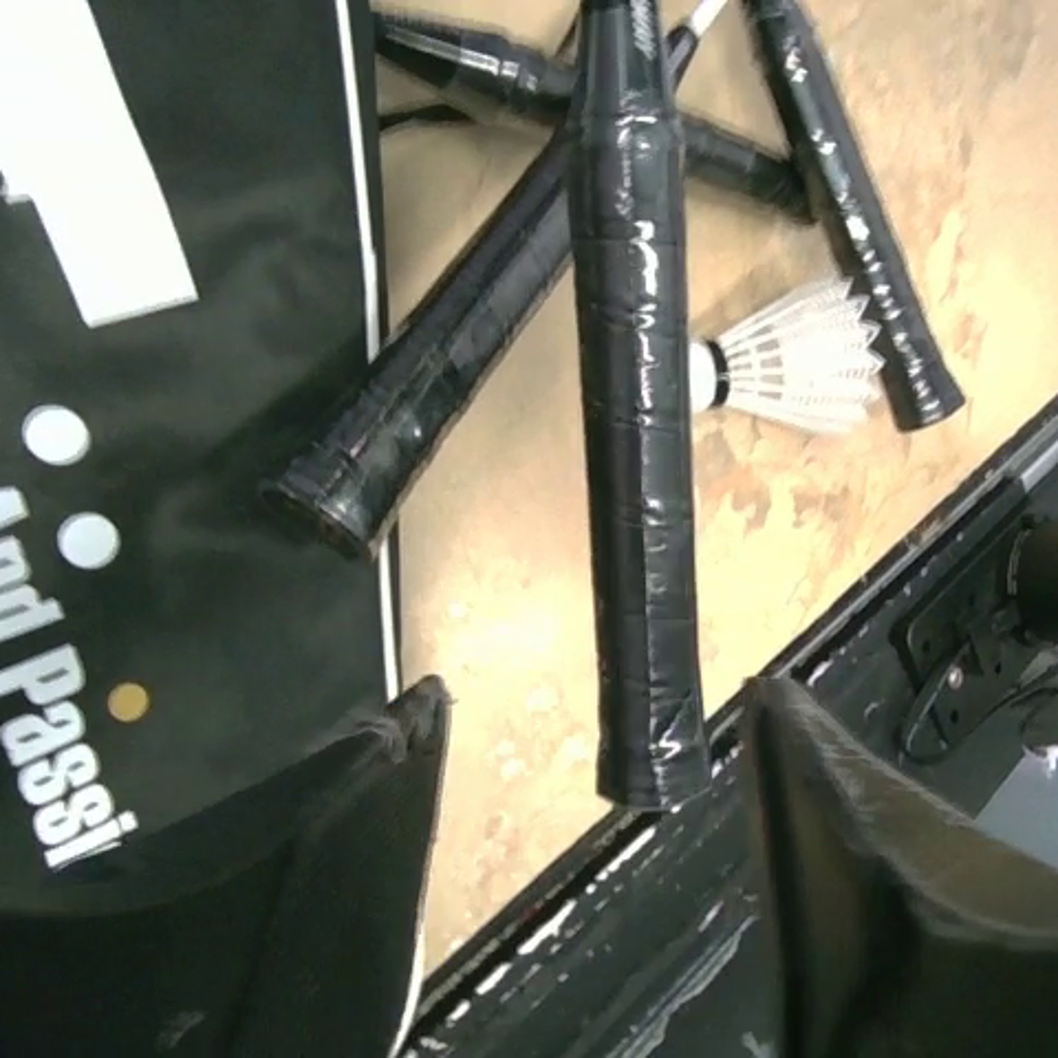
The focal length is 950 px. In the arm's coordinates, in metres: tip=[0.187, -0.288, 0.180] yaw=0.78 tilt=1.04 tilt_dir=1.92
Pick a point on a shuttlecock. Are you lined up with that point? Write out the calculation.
Shuttlecock: at (790, 364)
Going straight down, the gripper lands at: (348, 659)
Offset right in the picture ~ 0.161 m
Offset up in the picture ~ 0.104 m
Picture right, in the arm's axes = (cos(yaw), sin(yaw)) = (cos(0.78), sin(0.78)) = (0.711, 0.703)
Picture up, in the arm's axes = (-sin(yaw), cos(yaw)) = (-0.703, 0.711)
Move = offset right * picture right + offset up * picture up = 0.161 * (0.711, 0.703) + 0.104 * (-0.703, 0.711) = (0.041, 0.187) m
Goal = tip + move = (0.187, -0.288) + (0.041, 0.187) = (0.228, -0.101) m
Length of the move = sqrt(0.041**2 + 0.187**2) = 0.191 m
Lined up (within 0.02 m)? 0.191 >= 0.02, so no
